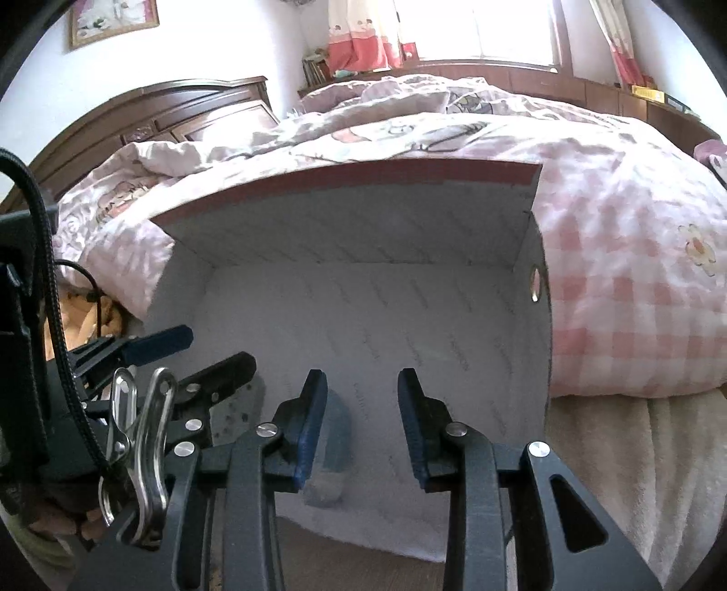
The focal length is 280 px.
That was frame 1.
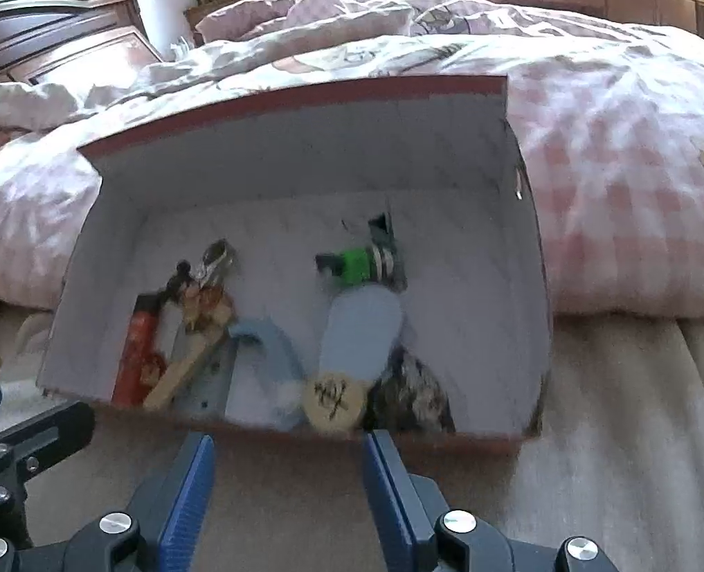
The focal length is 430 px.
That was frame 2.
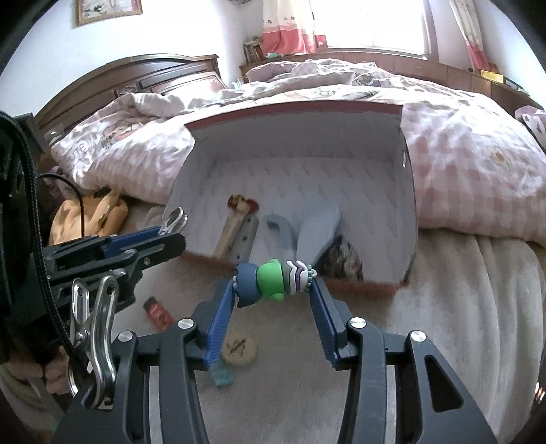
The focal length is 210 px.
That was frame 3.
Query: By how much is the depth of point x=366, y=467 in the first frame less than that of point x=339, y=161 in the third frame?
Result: 10.8 centimetres
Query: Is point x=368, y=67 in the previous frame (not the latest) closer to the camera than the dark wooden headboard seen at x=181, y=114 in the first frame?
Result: Yep
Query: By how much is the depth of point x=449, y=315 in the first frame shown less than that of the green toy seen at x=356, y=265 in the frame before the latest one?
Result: 6.1 centimetres
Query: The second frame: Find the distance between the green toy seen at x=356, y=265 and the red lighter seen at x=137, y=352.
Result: Around 15.0 centimetres
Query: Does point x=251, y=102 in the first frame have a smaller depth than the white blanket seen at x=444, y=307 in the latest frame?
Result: Nope
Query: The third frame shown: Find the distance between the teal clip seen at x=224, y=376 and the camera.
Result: Around 14.2 centimetres
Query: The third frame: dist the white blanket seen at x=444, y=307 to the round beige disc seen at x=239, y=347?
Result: Around 19.5 centimetres
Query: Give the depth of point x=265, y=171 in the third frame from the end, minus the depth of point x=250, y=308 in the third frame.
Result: 12.7 centimetres
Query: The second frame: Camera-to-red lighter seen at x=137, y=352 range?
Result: Around 24.6 centimetres
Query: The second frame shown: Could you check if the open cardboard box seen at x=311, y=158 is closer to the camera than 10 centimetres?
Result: Nope
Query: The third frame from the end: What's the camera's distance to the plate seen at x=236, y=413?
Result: Around 17.8 centimetres
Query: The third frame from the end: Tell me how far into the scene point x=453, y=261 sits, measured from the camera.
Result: Around 17.4 centimetres
